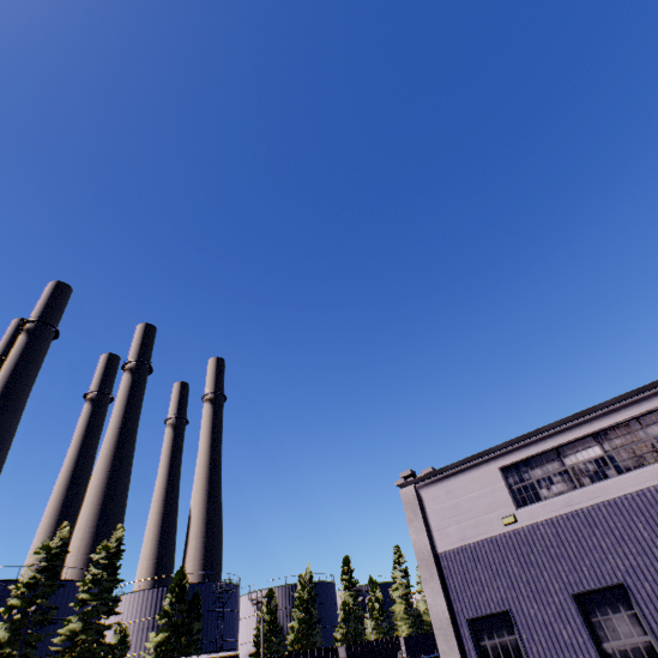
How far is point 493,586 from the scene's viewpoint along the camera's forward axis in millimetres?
13042

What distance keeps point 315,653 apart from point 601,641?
40.1 metres

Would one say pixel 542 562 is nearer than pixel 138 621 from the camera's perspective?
Yes

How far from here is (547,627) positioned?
11.7m

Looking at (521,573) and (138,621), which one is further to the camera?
(138,621)

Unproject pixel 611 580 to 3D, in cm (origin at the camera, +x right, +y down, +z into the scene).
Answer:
(829, 733, 1124)

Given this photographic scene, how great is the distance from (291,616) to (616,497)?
66331 mm

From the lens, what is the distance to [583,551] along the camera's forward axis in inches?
469

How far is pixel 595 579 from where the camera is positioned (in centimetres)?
1148

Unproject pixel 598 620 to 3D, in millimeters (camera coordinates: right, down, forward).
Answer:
(7827, 8394, 11196)

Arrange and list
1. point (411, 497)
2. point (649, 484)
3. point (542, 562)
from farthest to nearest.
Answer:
point (411, 497), point (542, 562), point (649, 484)

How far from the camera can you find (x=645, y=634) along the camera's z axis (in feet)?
34.5

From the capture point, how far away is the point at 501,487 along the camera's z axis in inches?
556

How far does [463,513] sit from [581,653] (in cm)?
469

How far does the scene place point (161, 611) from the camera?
49.4 meters

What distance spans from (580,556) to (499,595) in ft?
9.58

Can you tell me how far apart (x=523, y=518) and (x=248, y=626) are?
2638 inches

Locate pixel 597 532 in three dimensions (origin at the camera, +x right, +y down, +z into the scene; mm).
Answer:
(8351, 6295, 11870)

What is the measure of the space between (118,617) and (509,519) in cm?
5600

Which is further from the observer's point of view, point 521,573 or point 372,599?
point 372,599

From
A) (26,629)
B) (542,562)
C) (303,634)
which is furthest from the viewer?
(303,634)

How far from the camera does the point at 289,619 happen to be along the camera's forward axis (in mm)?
62619

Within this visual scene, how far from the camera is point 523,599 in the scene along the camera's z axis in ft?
40.6
